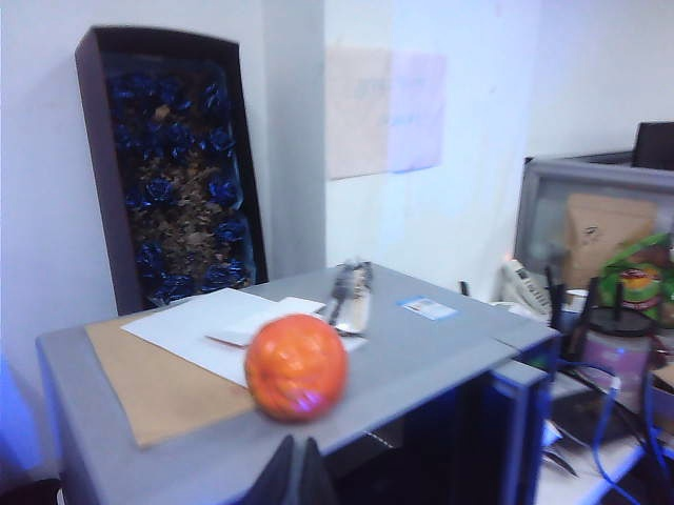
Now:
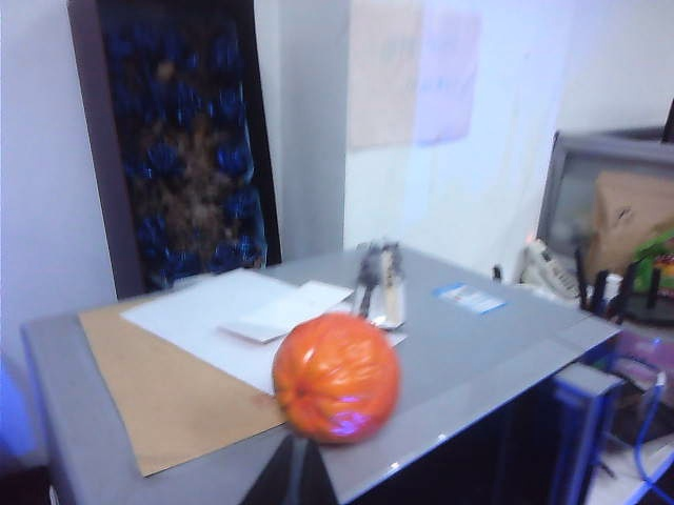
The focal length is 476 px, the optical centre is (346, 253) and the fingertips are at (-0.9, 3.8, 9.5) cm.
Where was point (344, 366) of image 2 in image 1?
[298, 354]
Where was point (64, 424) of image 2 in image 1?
[76, 412]
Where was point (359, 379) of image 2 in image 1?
[311, 364]
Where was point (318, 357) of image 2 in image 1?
[277, 347]
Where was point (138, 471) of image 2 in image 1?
[136, 444]
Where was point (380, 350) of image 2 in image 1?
[330, 342]
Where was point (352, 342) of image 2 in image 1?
[305, 334]
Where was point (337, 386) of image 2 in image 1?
[293, 371]
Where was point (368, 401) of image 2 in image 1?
[319, 382]
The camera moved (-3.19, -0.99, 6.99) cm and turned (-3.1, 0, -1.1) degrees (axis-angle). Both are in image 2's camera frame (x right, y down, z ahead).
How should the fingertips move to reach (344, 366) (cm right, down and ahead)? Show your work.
In image 1: (298, 354)
Lens distortion: small
Without the rotation = (298, 354) rotated by (3.1, 0, 1.1) degrees = (297, 326)
Parallax in x = 297 − 344 = -47 px
Pixels from centre = 297 − 346 = -49 px
Depth = (focal length × move right − pixels from centre × move ahead) ÷ parallax = (476 × (-3.19) − (-49) × 6.99) ÷ (-47) = (-1518.44 − (-342.51)) ÷ (-47) = -1175.93 ÷ (-47) = 25.0 cm
Right of the camera = (x − centre x) × depth ÷ focal length = (344 − 346) × 25.0 ÷ 476 = -0.1 cm
Down from the camera = (y − centre y) × depth ÷ focal length = (366 − 253) × 25.0 ÷ 476 = 5.9 cm
From the fingertips = (right, down, depth) − fingertips = (-0.1, 5.9, 25.0) − (-0.9, 3.8, 9.5) = (0.8, 2.1, 15.5) cm
Between the fingers? no
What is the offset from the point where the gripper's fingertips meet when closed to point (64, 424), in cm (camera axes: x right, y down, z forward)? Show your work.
In image 1: (76, 412)
Lens distortion: small
Without the rotation = (76, 412) rotated by (3.1, 0, 1.1) degrees = (78, 379)
Parallax in y = 379 − 424 = -45 px
Pixels from centre = 379 − 253 = 126 px
Depth = (focal length × move down − pixels from centre × move ahead) ÷ parallax = (476 × (-0.99) − 126 × 6.99) ÷ (-45) = (-471.24 − 880.74) ÷ (-45) = -1351.98 ÷ (-45) = 30.0 cm
Right of the camera ≈ -17.6 cm
Down from the camera ≈ 10.7 cm
From the fingertips = (right, down, depth) − fingertips = (-17.6, 10.7, 30.0) − (-0.9, 3.8, 9.5) = (-16.7, 6.9, 20.5) cm
Between the fingers? no
